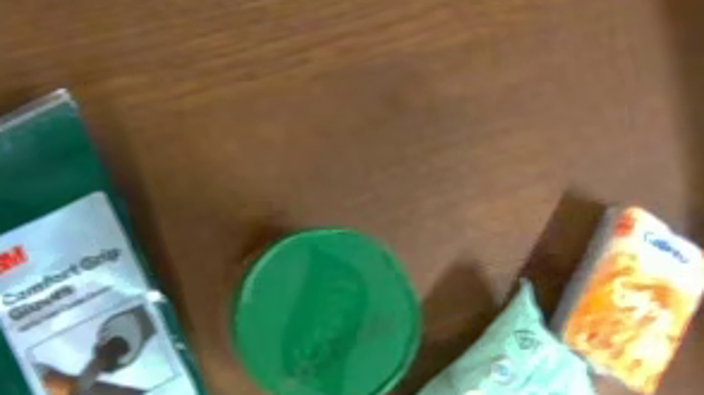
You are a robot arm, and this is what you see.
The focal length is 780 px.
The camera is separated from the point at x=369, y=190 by 0.370 m.
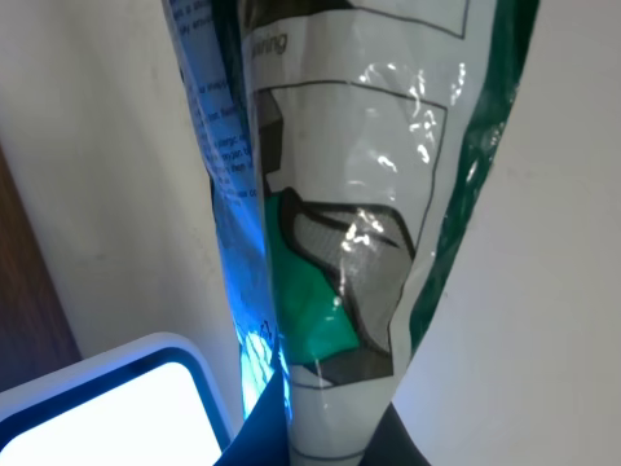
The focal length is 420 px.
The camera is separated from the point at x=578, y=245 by 0.193 m.
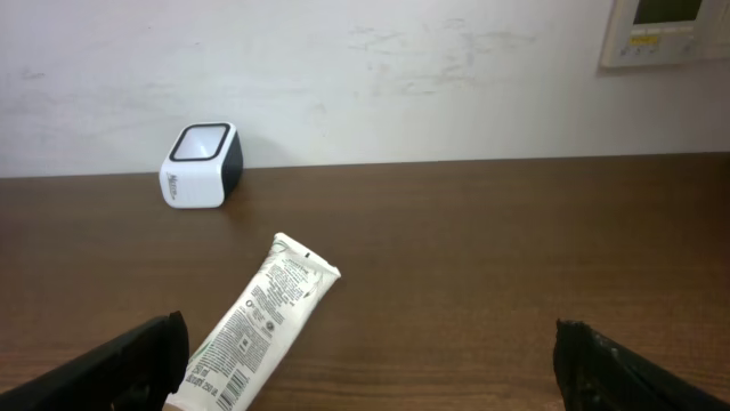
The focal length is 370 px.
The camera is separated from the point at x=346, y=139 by 0.619 m.
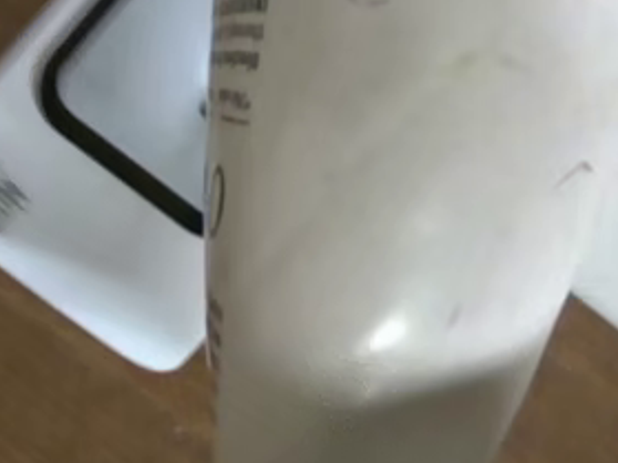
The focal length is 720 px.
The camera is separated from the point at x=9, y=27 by 0.272 m.
